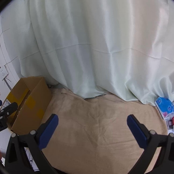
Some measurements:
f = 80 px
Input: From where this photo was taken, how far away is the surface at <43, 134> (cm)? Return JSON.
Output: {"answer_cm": 6.5}
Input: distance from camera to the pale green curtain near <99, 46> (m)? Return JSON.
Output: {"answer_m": 0.288}
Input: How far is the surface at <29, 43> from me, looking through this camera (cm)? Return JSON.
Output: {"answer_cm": 28.8}
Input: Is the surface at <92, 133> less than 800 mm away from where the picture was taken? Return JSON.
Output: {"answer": true}
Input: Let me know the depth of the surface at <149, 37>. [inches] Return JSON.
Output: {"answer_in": 7.9}
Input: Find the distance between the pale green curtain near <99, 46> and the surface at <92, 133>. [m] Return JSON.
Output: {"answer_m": 0.371}
